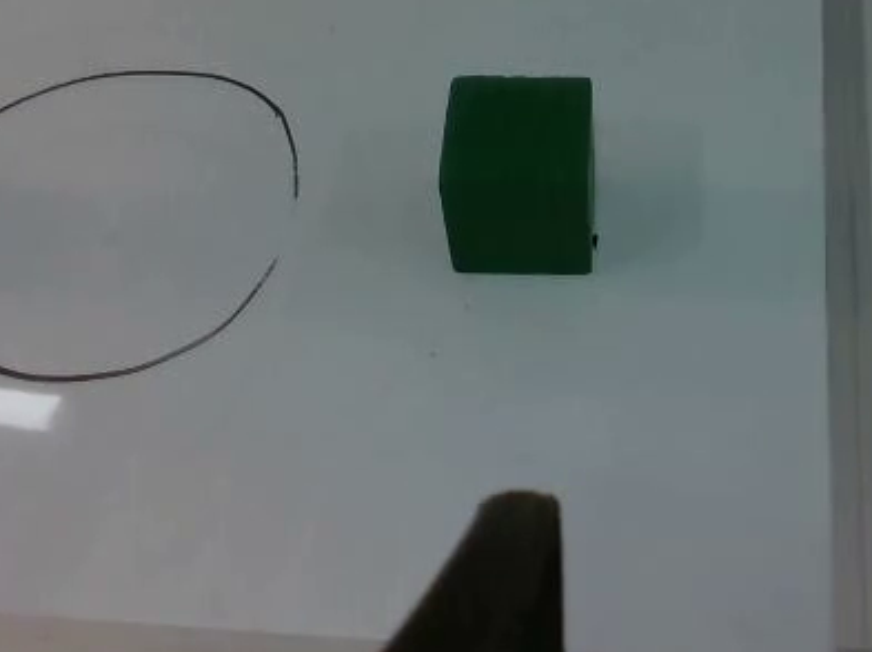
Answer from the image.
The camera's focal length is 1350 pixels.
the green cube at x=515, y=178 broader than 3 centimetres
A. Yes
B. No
A.
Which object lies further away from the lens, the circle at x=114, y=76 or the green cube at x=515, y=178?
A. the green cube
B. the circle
B.
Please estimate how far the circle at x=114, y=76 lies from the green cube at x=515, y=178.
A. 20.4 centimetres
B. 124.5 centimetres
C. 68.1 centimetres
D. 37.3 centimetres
A.
